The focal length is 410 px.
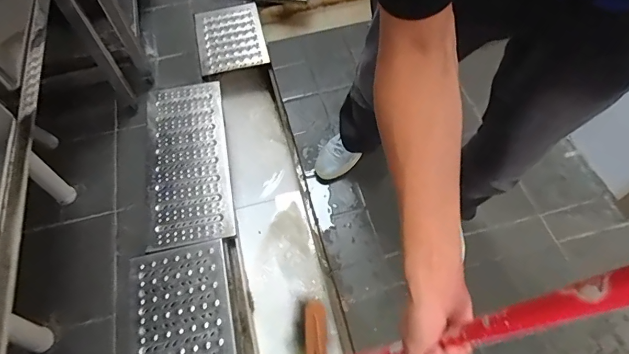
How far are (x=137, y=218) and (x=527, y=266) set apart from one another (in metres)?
1.047

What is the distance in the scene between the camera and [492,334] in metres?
0.338

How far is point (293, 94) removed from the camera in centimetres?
130.4

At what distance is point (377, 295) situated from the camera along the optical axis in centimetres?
99.3

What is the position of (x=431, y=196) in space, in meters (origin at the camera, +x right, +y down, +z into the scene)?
(0.110, 0.018, 0.382)

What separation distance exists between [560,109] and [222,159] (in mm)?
885

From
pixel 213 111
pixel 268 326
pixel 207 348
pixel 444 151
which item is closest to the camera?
pixel 444 151

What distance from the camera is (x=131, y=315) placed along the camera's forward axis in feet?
3.201

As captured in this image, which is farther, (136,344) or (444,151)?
(136,344)

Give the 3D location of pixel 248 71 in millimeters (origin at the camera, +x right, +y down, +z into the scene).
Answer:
(-227, -366, 1402)

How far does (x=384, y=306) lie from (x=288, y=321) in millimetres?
272

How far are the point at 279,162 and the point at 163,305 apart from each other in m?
0.589

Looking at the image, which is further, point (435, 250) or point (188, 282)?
point (188, 282)

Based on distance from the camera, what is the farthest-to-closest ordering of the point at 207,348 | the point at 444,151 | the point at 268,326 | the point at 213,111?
the point at 213,111, the point at 268,326, the point at 207,348, the point at 444,151

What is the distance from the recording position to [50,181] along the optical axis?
3.667 ft

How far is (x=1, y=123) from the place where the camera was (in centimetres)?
104.4

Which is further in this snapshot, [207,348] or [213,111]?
[213,111]

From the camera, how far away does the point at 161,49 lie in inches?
55.12

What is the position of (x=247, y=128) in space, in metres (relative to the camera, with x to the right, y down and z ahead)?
(-0.220, -0.159, 1.342)

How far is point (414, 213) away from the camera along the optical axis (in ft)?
1.262

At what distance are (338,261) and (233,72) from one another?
2.429ft

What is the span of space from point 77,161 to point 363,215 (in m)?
0.857

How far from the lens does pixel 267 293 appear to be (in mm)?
1097
